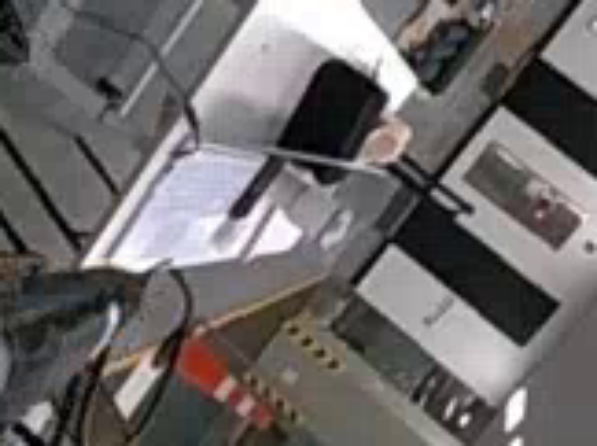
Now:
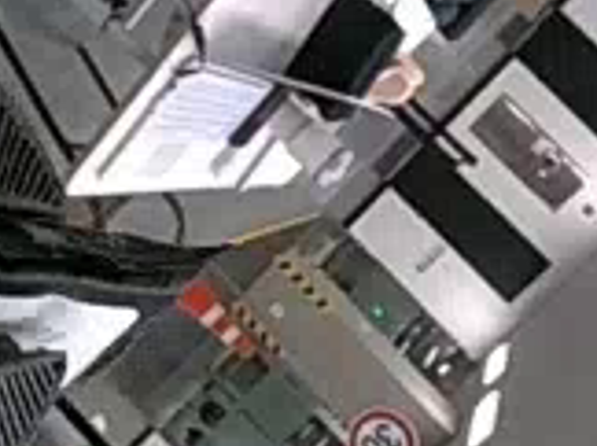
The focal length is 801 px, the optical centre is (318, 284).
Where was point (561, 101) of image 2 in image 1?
[550, 142]
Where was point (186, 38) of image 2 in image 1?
[180, 120]
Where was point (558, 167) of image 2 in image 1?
[554, 207]
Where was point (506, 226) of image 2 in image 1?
[511, 271]
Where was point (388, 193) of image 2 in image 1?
[391, 250]
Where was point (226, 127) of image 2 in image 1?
[225, 201]
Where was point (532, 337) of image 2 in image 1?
[549, 378]
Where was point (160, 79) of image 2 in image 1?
[157, 162]
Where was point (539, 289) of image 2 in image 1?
[551, 330]
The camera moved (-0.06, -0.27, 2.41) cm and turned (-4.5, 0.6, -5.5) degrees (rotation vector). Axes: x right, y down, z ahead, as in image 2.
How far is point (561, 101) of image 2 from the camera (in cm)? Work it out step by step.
Match in image 1: (550, 142)
Lens distortion: small
Without the rotation = (550, 142) rotated by (4.5, -0.6, 5.5) degrees = (560, 100)
Disparity in x = 560 - 561 = -1 px, too small to triangulate
Depth ≈ 924.5 cm
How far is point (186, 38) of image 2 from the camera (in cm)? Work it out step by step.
Match in image 1: (180, 120)
Lens distortion: small
Without the rotation = (180, 120) rotated by (4.5, -0.6, 5.5) degrees = (188, 40)
Disparity in x = 188 - 186 = 2 px, too small to triangulate
Depth ≈ 105.8 cm
